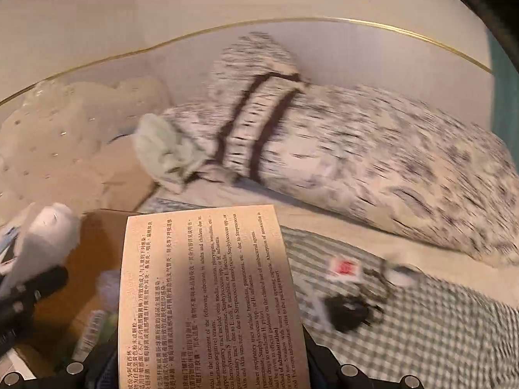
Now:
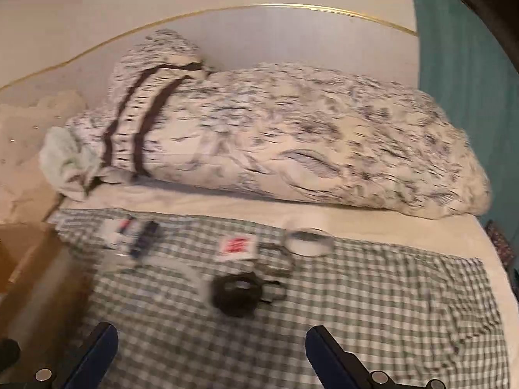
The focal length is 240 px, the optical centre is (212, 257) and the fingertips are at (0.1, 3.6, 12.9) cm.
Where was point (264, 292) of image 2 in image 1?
[368, 315]
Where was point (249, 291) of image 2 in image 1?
[356, 312]
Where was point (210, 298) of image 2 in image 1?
[324, 314]
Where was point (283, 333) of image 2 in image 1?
[380, 352]
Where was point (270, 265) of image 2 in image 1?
[371, 291]
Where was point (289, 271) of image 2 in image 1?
[385, 298]
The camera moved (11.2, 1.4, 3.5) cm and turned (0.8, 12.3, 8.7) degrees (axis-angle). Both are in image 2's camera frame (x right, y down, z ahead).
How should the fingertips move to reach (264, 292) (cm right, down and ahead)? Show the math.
Same point in image 1: (368, 315)
Lens distortion: too large to triangulate
Depth by eye ≈ 32.9 cm
Right of the camera ≈ 7.3 cm
Down from the camera ≈ 4.9 cm
Offset = (right, down, depth) - fingertips = (7.3, 4.9, 32.9) - (0.1, 3.6, 12.9) = (7.2, 1.3, 20.0) cm
Between the fingers? no
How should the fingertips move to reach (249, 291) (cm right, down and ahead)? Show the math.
Same point in image 1: (356, 312)
Lens distortion: too large to triangulate
Depth by eye ≈ 30.1 cm
Right of the camera = (x - centre x) * depth / focal length = (249 - 212) * 30.1 / 240 = 4.6 cm
Down from the camera = (y - centre y) * depth / focal length = (291 - 257) * 30.1 / 240 = 4.3 cm
Offset = (right, down, depth) - fingertips = (4.6, 4.3, 30.1) - (0.1, 3.6, 12.9) = (4.5, 0.7, 17.2) cm
Between the fingers? no
